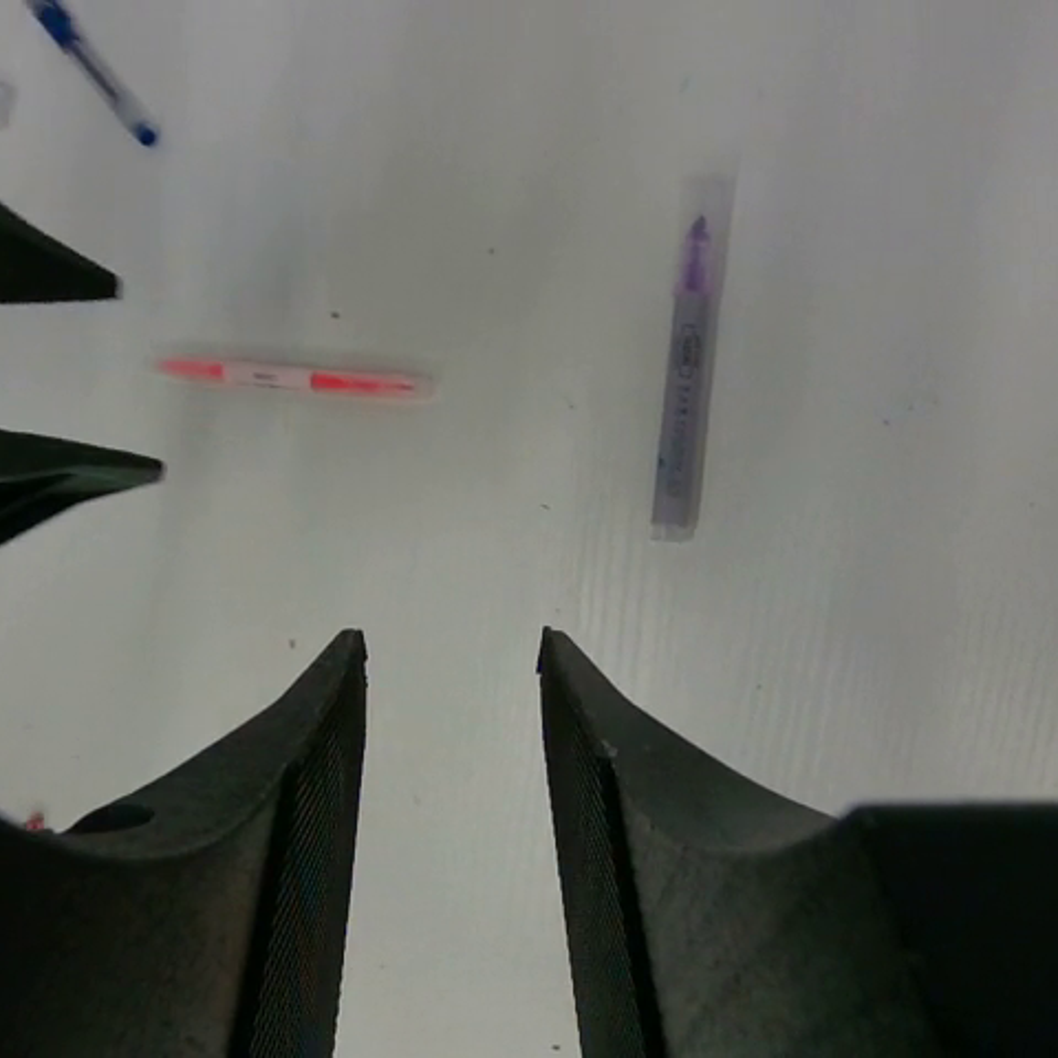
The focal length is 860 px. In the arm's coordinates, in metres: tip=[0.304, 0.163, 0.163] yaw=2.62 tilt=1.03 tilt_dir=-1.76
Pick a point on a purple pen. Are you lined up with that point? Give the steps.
Purple pen: pixel (691, 358)
Going straight down, the gripper lands at: (677, 625)
Error right in the picture ≈ 0.007 m
Error up in the picture ≈ 0.087 m
Picture right, in the arm's axes = (cos(yaw), sin(yaw)) = (cos(2.62), sin(2.62)) = (-0.867, 0.498)
Picture up, in the arm's axes = (-sin(yaw), cos(yaw)) = (-0.498, -0.867)
Move = error right × picture right + error up × picture up = 0.007 × (-0.867, 0.498) + 0.087 × (-0.498, -0.867) = (-0.049, -0.072) m
New position = tip + move = (0.304, 0.163) + (-0.049, -0.072) = (0.255, 0.091) m
Distance to move = √((-0.049)² + (-0.072)²) = 0.087 m
Lined up (within 0.02 m)? 0.087 ≥ 0.02, so no
